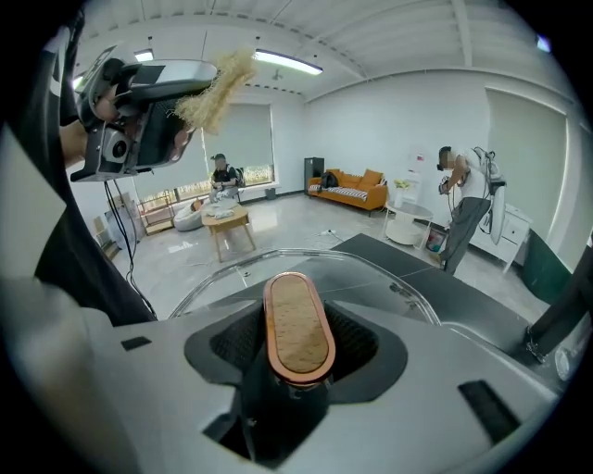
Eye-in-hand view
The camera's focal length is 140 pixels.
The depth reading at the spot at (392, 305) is 0.5 feet.
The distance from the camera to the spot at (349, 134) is 8.5 feet.
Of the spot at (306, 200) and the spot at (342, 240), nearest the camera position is the spot at (342, 240).
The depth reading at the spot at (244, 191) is 10.9 feet.
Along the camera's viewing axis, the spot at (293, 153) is 12.0 feet out.
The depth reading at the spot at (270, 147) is 11.1 feet.
